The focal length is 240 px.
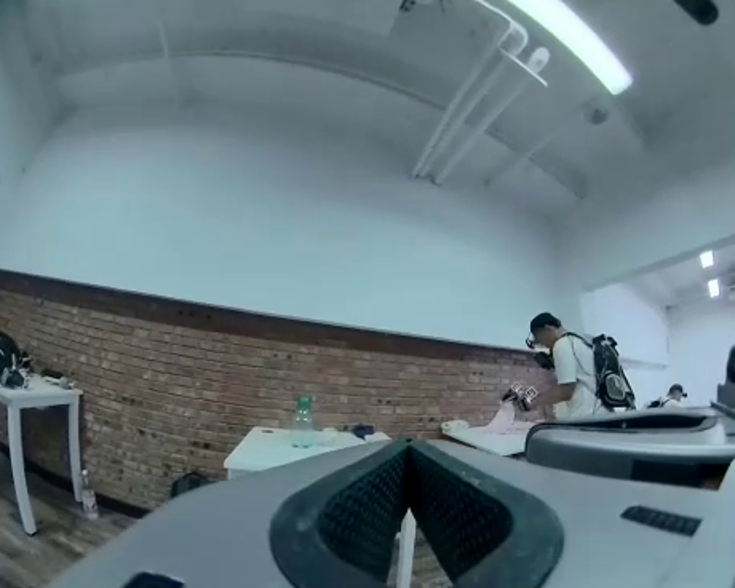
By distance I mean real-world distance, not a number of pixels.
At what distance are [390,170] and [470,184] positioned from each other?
79.6cm

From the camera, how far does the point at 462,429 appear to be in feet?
4.455

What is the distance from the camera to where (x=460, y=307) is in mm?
1624

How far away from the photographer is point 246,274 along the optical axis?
4.383ft

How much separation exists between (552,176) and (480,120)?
3.459ft

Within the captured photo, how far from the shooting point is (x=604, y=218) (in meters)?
1.691

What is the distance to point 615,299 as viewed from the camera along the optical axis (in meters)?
2.166

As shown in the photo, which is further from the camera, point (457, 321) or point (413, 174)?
point (413, 174)

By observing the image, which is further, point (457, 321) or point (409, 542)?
point (457, 321)

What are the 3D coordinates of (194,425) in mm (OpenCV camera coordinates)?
(-1017, 710, 1126)

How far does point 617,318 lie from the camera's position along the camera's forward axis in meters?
2.064

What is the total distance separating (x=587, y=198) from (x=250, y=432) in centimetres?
353.2

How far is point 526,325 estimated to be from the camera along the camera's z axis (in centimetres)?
175.1

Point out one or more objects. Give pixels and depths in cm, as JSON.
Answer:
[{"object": "bottle", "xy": [302, 414], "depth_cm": 101.1}]

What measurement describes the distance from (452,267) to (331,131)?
4.750 ft

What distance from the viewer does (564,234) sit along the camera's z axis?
2133mm

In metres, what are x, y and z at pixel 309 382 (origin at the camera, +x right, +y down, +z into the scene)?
(-0.356, 0.518, 1.363)

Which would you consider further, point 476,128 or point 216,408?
point 476,128
